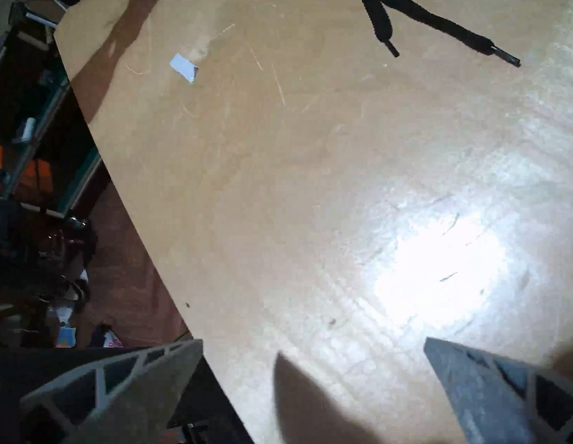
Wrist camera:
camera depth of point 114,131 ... 29.1 centimeters
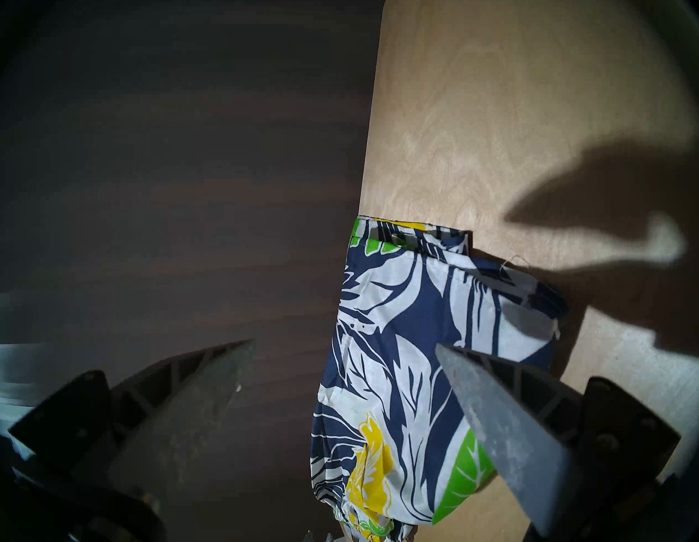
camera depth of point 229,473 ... 159.7 centimeters
